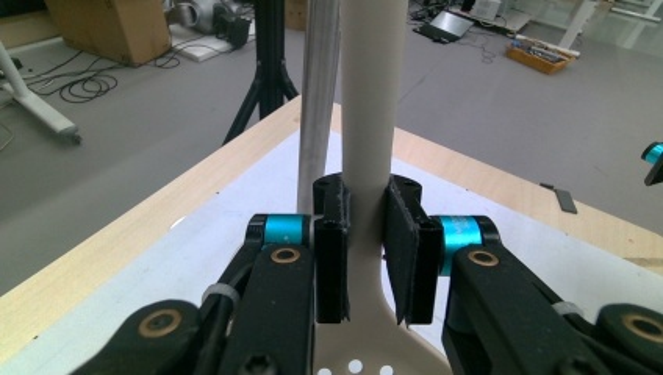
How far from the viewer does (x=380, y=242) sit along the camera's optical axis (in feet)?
0.319

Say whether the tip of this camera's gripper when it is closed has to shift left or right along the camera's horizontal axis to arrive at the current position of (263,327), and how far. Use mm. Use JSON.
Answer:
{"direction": "left", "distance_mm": 20}

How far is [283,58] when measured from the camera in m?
1.245

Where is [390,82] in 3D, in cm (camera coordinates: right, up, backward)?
(1.4, 2.5, -8.1)

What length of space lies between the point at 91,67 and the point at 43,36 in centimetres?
44.3

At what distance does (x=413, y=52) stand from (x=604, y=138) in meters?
1.301

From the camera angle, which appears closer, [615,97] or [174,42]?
[174,42]

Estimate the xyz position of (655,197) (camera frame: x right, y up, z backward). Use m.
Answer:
(1.494, -0.048, -1.553)

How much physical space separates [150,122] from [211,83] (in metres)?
0.432

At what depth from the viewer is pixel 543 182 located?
5.066 feet

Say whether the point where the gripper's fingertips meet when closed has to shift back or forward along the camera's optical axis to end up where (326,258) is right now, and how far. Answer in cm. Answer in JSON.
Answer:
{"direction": "back", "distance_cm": 3.8}

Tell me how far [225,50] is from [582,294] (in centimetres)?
217.8

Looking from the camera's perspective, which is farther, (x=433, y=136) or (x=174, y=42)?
(x=174, y=42)

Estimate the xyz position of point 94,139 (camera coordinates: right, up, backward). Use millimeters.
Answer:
(-982, 197, -1395)

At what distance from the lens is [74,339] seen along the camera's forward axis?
0.273 metres

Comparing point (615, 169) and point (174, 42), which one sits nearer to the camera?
point (615, 169)

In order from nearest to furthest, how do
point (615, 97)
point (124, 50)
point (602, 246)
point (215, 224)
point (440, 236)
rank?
point (440, 236)
point (215, 224)
point (602, 246)
point (124, 50)
point (615, 97)

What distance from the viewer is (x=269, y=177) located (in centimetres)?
43.2

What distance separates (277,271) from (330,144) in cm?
43.8

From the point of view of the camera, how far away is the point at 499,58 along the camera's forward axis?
8.370 feet

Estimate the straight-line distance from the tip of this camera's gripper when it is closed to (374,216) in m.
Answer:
0.020

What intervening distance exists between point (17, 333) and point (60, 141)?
4.633 ft

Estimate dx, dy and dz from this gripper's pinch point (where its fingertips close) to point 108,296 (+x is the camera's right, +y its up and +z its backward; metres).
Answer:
(-0.209, -0.090, -0.188)

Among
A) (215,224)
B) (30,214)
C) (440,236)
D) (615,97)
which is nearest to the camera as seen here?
(440,236)

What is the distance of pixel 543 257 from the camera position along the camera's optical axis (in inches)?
15.29

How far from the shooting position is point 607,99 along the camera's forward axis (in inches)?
88.48

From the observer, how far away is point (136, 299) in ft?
0.992
